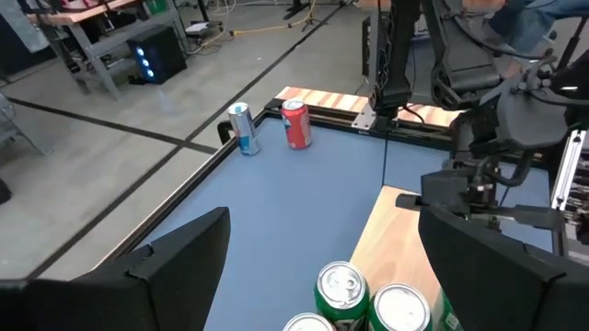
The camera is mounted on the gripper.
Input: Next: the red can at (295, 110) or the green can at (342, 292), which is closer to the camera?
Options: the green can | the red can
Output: the green can
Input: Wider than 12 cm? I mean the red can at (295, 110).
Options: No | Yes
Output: No
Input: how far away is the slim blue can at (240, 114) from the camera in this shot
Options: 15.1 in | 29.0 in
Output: 29.0 in
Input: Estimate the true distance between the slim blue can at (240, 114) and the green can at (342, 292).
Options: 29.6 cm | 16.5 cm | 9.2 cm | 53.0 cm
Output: 53.0 cm
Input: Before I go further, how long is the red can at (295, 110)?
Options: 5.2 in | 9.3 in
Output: 5.2 in
